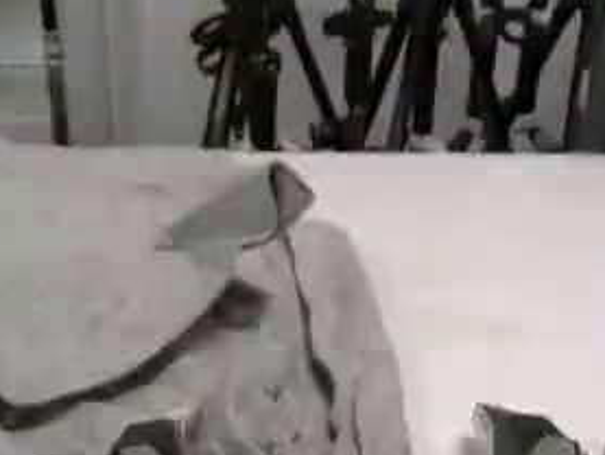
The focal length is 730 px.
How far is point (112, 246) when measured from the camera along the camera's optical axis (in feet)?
1.203

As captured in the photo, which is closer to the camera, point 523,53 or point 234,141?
point 234,141

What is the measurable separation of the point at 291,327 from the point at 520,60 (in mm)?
1082

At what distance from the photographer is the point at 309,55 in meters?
1.108

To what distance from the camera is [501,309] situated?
1.087 feet

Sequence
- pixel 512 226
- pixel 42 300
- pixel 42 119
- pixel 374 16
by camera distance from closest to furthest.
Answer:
pixel 42 300, pixel 512 226, pixel 42 119, pixel 374 16

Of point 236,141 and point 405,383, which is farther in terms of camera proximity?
point 236,141

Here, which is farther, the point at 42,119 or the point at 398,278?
the point at 42,119

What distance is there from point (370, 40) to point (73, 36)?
544 millimetres

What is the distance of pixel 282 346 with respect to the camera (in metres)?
0.275

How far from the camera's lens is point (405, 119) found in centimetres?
111.0

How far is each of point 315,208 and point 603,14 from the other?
0.872m

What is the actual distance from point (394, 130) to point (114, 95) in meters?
0.583

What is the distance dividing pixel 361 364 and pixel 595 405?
3.46 inches

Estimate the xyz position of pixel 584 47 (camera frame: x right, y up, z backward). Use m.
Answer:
(0.436, 0.277, -1.123)

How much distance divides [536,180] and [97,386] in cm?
37.6

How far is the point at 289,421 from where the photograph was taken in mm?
233

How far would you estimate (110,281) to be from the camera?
0.326m

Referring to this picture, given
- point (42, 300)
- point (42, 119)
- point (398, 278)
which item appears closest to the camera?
point (42, 300)

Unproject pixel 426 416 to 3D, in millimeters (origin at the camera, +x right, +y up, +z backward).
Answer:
(44, -67, -252)

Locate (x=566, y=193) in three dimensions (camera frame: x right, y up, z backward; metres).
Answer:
(0.181, 0.023, -0.493)

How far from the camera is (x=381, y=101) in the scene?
1.118 meters

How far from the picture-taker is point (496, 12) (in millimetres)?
1210
